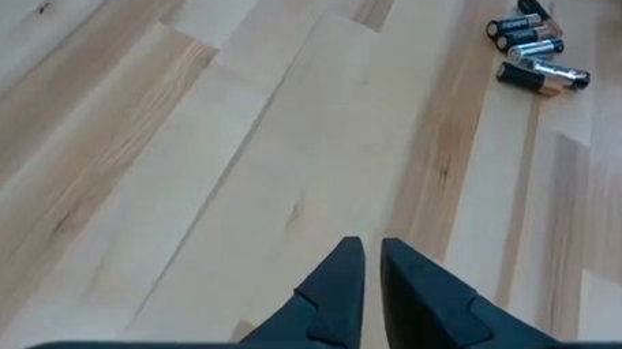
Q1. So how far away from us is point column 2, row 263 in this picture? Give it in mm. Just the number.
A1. 202

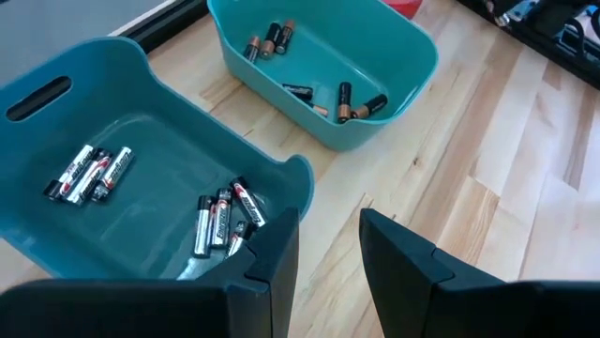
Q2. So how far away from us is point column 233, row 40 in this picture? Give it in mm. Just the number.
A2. 328

